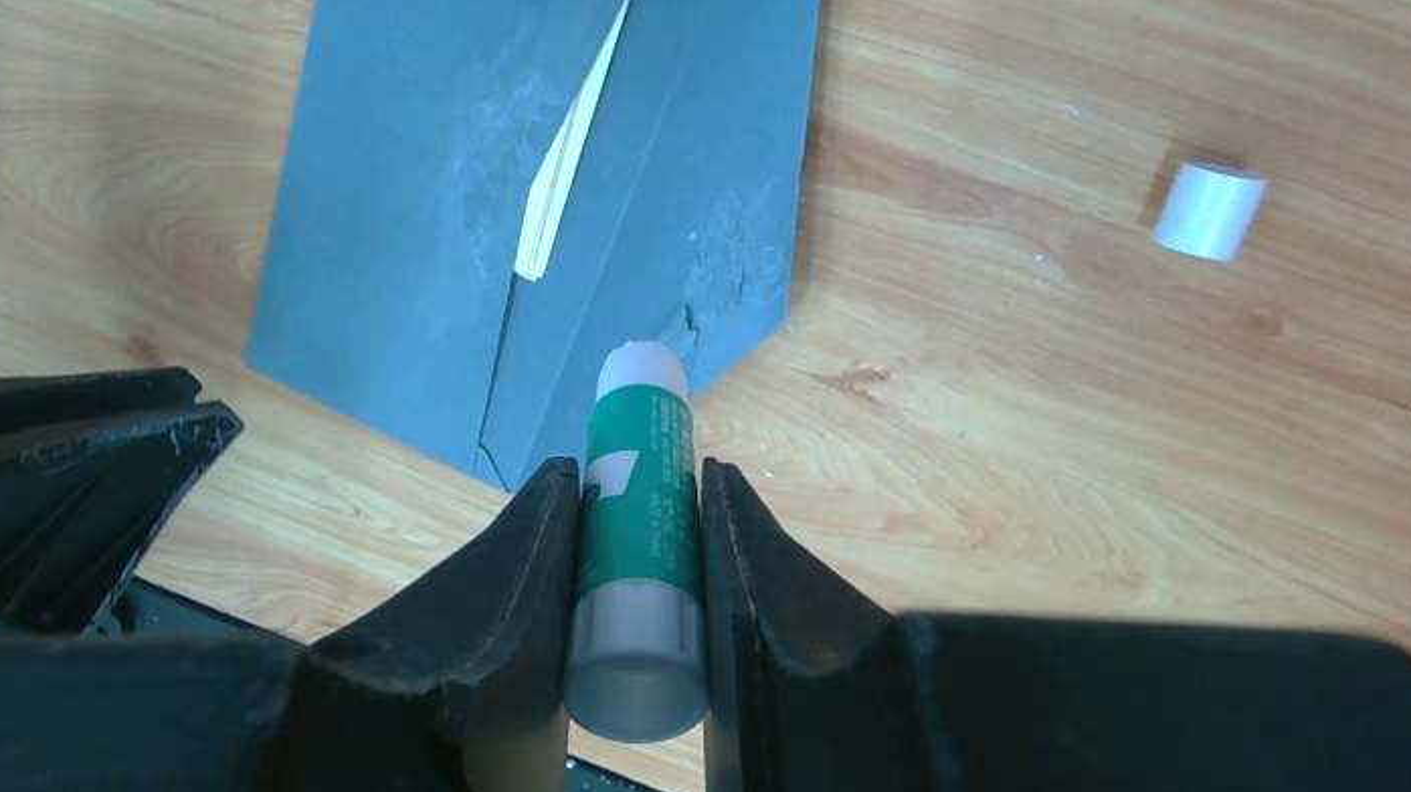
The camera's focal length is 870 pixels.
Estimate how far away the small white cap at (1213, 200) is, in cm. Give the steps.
True size ≈ 2.2 cm
Edge pixels: (1196, 255), (1224, 169)
Size in the image = √((1224 - 1196)² + (255 - 169)²) = 90 px
Distance = focal length · true size / size in the image = 870 · 2.2 / 90 = 21.3 cm
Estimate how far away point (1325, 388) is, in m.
0.24
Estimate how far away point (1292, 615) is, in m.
0.27
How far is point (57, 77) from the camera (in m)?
0.29
